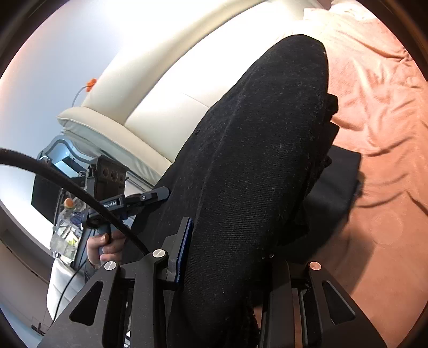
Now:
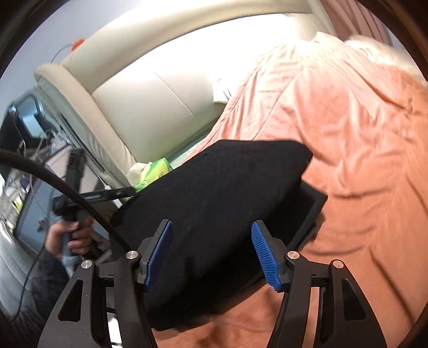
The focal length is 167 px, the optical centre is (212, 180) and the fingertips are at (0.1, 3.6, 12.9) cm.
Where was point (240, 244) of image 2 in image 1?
[282, 217]
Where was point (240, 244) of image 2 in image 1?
[281, 217]
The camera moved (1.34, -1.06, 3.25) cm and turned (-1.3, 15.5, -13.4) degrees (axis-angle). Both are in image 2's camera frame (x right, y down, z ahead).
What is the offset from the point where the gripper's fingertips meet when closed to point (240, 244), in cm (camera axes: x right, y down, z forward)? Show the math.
In image 1: (282, 217)
Lens distortion: too large to triangulate
Depth by eye ≈ 12.3 cm
Right of the camera ≈ 2.2 cm
Down from the camera ≈ 5.0 cm
From the fingertips = (right, down, depth) - fingertips = (2.2, 5.0, 12.3) - (0.1, 3.6, 12.9) = (2.1, 1.4, -0.6) cm
Between the fingers? maybe
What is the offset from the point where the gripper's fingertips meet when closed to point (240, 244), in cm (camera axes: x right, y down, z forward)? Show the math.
In image 1: (281, 217)
Lens distortion: too large to triangulate
Depth by eye ≈ 12.3 cm
Right of the camera ≈ 2.1 cm
Down from the camera ≈ 5.0 cm
From the fingertips = (right, down, depth) - fingertips = (2.1, 5.0, 12.3) - (0.1, 3.6, 12.9) = (2.0, 1.4, -0.6) cm
Between the fingers? maybe
